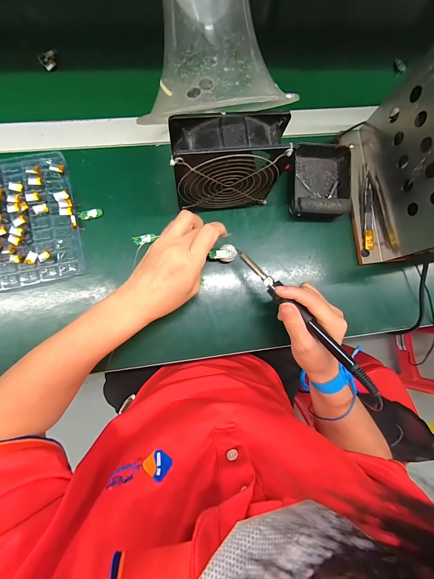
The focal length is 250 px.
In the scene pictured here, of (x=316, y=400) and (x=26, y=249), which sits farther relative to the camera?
(x=316, y=400)

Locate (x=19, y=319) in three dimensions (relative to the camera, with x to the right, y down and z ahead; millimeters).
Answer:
(-248, 37, 312)

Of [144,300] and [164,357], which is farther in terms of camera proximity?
[164,357]

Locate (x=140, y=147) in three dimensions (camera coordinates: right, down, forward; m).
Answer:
(-0.108, -0.202, 0.351)

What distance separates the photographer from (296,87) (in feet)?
1.777

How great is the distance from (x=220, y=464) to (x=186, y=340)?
144 mm

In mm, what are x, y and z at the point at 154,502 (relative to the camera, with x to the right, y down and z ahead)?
(-53, 181, 212)

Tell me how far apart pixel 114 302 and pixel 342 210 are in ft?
1.010

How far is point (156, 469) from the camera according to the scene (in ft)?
0.788

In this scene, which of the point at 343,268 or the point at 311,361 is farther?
the point at 343,268

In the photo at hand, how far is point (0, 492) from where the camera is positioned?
194 mm

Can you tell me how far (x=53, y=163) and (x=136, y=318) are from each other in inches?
9.70

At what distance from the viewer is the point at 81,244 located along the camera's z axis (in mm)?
325

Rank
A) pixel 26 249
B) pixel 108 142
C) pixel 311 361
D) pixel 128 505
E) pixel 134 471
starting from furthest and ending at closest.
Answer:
pixel 108 142 → pixel 26 249 → pixel 311 361 → pixel 134 471 → pixel 128 505

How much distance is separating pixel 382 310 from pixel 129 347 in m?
0.356

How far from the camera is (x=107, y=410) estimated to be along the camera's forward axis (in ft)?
1.722

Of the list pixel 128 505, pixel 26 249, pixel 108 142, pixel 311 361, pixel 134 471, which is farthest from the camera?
pixel 108 142

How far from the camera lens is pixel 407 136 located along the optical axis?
0.967 ft

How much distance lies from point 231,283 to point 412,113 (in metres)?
0.287

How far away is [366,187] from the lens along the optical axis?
14.11 inches

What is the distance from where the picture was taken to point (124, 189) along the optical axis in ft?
1.129

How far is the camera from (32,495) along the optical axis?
0.662 feet

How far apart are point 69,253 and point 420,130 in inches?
17.29
